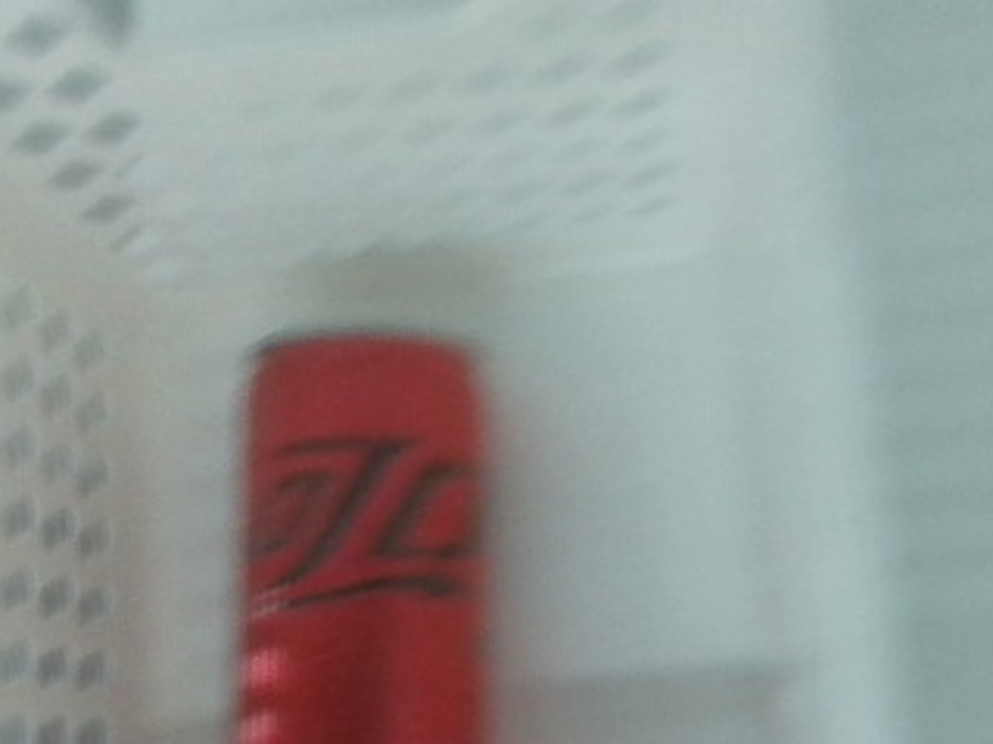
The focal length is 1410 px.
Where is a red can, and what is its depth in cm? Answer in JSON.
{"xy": [356, 683], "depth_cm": 26.6}
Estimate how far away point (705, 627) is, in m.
0.34
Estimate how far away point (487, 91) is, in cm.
27.7
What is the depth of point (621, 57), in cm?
26.7
